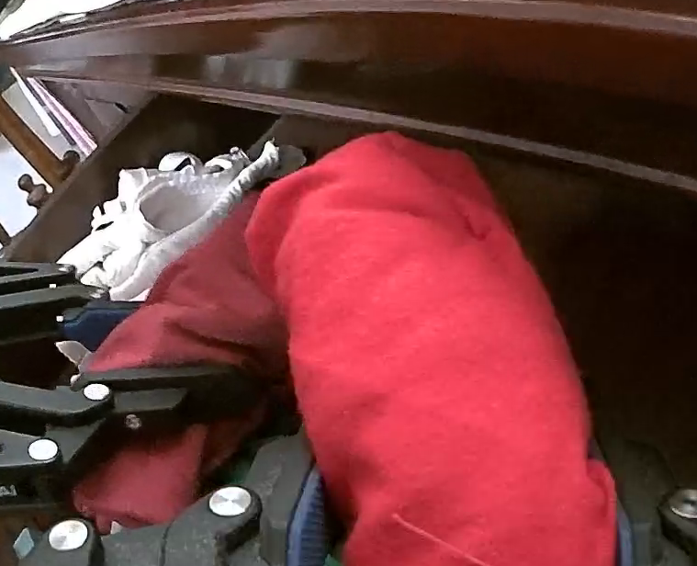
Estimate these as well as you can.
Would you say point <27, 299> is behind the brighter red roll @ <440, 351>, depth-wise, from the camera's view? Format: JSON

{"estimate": true}

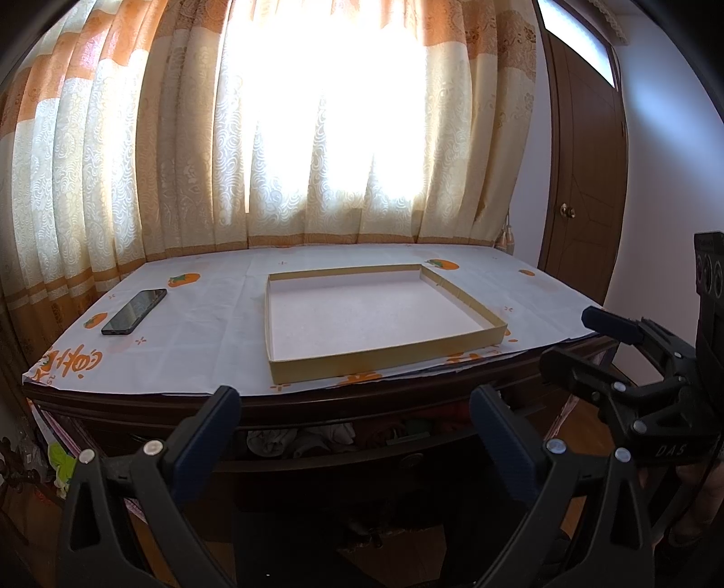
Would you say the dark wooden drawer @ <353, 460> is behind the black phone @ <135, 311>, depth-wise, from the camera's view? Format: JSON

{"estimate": false}

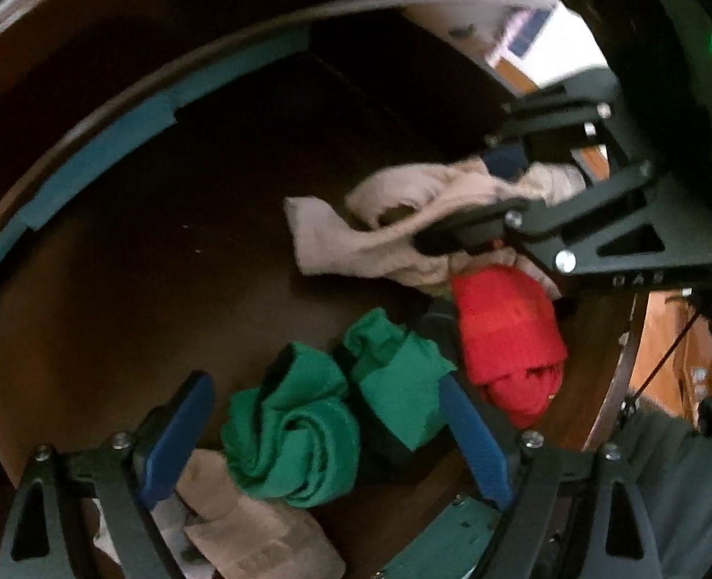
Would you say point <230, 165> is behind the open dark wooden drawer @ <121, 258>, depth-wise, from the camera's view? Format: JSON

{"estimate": true}

